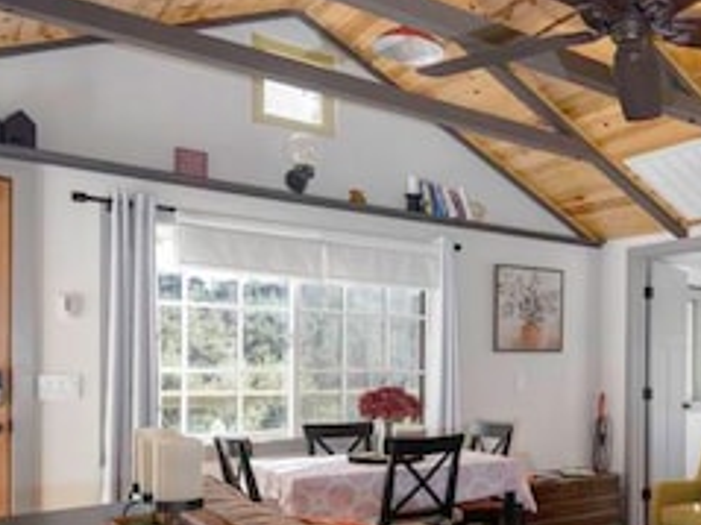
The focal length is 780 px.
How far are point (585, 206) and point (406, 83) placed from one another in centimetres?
158

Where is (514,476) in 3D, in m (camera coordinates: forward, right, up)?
(4.04, 0.87, -1.15)

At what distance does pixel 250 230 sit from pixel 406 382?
137 cm

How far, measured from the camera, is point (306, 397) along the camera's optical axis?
4977mm

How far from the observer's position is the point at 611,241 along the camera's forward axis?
5858 millimetres

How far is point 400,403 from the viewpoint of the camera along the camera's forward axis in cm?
411

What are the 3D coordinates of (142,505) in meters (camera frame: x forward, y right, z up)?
(2.15, -0.50, -0.63)

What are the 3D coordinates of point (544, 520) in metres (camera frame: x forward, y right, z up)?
(4.74, 1.22, -1.66)

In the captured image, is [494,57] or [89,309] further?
[89,309]

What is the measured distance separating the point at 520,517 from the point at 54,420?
2508 millimetres

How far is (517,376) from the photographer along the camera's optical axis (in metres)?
5.54

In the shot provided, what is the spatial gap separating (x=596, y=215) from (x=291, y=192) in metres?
2.21

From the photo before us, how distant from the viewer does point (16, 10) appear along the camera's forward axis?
348 cm

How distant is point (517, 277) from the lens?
5595mm

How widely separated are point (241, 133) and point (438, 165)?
1.29 m

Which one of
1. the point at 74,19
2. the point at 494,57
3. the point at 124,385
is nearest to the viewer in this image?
the point at 494,57

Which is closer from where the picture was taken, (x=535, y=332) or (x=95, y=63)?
(x=95, y=63)

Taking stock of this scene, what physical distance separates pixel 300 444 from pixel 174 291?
43.4 inches

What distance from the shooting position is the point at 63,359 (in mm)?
4362

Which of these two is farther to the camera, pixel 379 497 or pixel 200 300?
pixel 200 300

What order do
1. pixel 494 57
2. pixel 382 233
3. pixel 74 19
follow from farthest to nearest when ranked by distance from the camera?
pixel 382 233 > pixel 74 19 > pixel 494 57

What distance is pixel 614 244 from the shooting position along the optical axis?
5833mm

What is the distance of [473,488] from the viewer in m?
3.93
